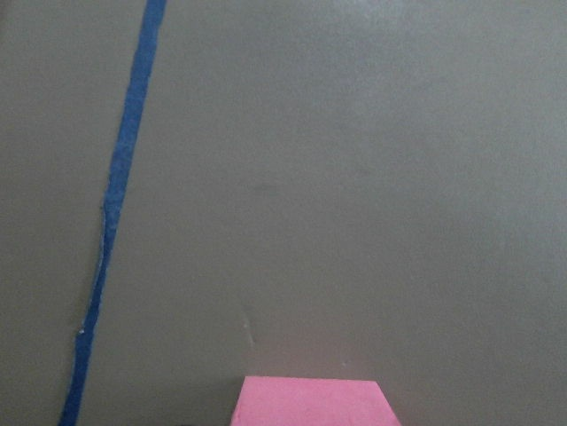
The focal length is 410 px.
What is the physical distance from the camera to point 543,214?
0.628ft

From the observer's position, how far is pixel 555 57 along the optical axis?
195 millimetres

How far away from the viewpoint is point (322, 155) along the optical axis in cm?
19.4

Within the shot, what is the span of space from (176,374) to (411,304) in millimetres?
114

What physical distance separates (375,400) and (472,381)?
0.05 m

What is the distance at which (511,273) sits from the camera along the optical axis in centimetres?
19.0

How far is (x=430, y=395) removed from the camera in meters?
0.19

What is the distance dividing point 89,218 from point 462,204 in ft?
0.58

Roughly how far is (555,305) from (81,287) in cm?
22.1

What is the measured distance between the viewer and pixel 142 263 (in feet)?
0.63

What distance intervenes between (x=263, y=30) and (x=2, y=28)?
0.13 meters

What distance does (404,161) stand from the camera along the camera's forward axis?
0.635 feet

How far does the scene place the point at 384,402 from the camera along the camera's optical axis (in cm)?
16.6

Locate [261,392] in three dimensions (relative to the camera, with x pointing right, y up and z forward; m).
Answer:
(-0.009, -0.074, 0.167)

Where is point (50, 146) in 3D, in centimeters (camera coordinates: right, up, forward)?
(-11.3, 3.1, 19.6)

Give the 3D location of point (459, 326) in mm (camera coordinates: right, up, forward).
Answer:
(81, -53, 189)

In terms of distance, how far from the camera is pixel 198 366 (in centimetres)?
19.0

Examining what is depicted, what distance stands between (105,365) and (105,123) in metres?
0.11
